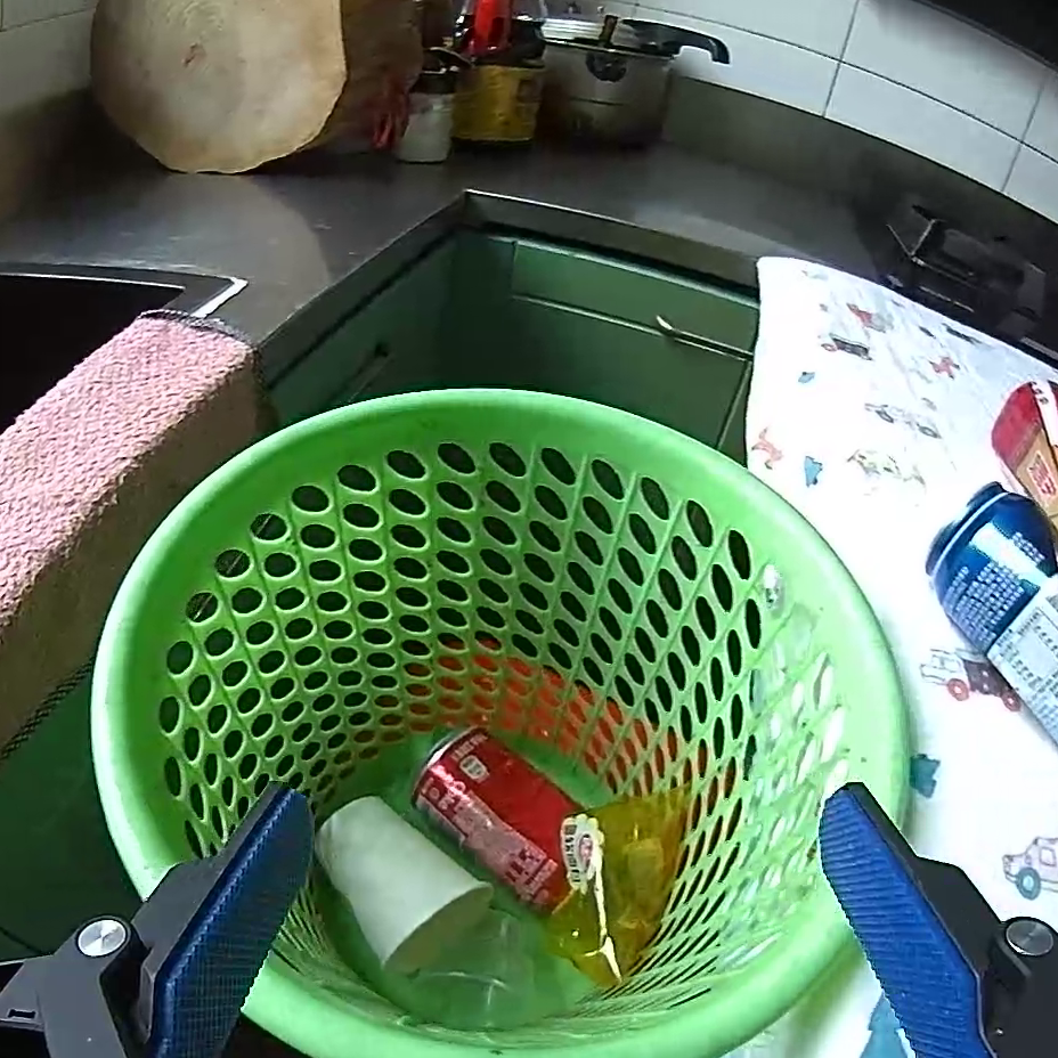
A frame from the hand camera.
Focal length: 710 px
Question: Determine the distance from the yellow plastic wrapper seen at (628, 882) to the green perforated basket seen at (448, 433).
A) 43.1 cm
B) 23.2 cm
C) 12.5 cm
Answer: B) 23.2 cm

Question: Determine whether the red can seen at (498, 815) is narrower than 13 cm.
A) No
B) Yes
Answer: B) Yes

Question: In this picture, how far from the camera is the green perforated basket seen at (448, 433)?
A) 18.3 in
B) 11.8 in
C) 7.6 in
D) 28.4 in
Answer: B) 11.8 in

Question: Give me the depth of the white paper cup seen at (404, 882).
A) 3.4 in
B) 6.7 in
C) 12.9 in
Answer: C) 12.9 in

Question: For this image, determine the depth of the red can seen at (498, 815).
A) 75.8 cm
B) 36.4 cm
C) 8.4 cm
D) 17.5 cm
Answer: B) 36.4 cm

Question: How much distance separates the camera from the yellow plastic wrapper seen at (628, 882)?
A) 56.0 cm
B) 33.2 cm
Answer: B) 33.2 cm

